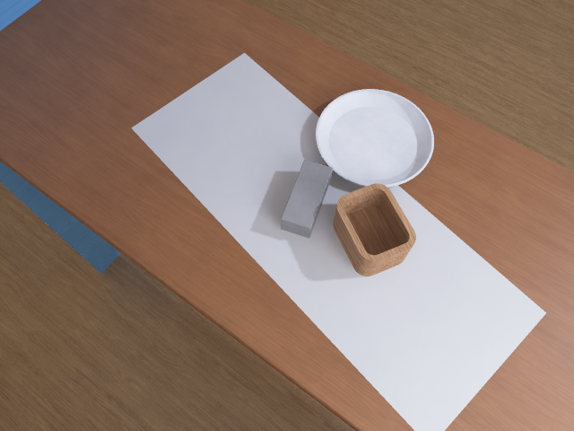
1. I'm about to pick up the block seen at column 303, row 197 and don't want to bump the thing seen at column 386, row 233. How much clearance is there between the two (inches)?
1.0
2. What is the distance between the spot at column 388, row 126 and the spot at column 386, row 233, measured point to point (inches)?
7.9
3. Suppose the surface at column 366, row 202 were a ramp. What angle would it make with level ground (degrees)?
89
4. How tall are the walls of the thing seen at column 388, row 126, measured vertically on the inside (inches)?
0.7
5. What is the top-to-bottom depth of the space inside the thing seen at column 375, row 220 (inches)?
2.1
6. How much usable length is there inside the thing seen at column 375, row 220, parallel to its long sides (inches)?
3.6
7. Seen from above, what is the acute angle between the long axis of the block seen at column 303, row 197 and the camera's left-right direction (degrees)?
70
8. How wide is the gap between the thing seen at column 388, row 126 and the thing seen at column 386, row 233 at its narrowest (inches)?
0.7
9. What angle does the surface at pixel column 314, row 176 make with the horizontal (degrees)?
0
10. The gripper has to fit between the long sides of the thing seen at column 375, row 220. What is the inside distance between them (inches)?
2.6
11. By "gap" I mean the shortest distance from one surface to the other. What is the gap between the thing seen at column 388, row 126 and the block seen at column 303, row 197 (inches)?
0.2
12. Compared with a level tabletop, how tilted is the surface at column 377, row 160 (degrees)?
0
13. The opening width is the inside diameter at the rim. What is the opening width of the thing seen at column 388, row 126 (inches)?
7.3
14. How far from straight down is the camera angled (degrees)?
26
